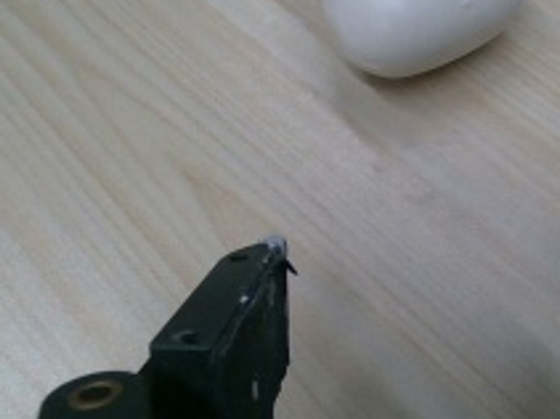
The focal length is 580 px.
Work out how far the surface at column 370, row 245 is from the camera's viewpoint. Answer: 13.3 centimeters
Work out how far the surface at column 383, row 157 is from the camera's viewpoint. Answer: 14.3 centimeters
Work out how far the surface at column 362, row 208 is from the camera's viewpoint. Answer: 13.7 centimeters
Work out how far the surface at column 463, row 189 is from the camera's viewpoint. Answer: 13.5 centimeters
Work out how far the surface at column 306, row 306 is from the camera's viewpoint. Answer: 12.9 centimeters
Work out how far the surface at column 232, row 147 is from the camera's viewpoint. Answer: 15.2 centimeters
